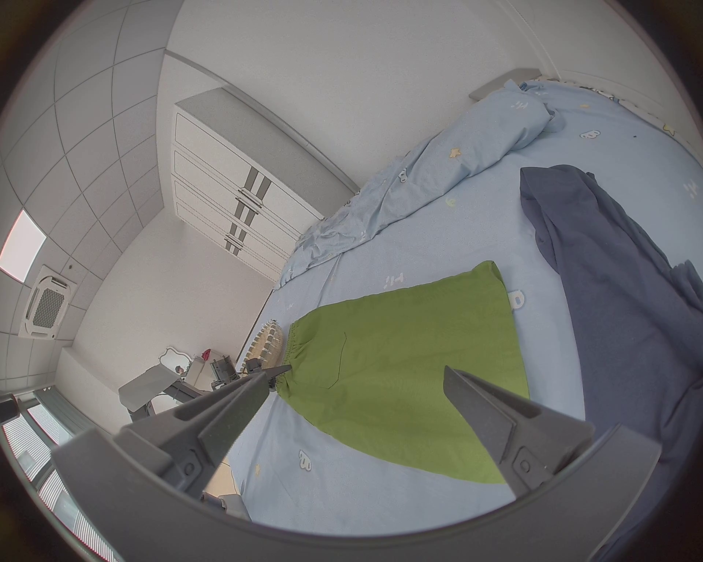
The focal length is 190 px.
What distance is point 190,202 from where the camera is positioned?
1582mm

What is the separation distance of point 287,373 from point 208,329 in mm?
3347

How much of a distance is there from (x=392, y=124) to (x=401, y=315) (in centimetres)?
141.9

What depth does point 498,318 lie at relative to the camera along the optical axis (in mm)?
191

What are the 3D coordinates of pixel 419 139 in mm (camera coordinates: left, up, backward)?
(-491, 1019, -1113)

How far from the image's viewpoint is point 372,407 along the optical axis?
23.4cm

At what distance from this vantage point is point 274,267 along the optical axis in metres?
2.23

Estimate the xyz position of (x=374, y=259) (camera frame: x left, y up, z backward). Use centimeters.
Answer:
(-6.4, 6.3, -51.7)

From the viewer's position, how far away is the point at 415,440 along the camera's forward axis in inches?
6.38

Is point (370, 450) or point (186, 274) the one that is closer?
point (370, 450)

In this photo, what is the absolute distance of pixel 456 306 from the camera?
245 mm

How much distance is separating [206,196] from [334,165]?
1.26m

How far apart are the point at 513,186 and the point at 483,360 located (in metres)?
0.32

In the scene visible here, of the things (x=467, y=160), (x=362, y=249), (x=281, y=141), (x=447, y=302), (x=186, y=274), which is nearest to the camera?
(x=447, y=302)

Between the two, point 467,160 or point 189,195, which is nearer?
point 467,160

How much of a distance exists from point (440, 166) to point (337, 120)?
1214 millimetres

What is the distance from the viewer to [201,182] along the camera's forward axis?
1.31m

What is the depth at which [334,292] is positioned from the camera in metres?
0.59

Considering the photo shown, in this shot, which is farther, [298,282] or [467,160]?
[298,282]

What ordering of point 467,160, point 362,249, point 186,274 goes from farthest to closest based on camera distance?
point 186,274 > point 362,249 > point 467,160

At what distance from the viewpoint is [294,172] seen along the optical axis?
50.15 inches

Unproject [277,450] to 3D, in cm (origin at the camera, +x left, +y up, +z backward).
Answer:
(17.4, -40.1, -34.1)

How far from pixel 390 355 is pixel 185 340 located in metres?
3.79
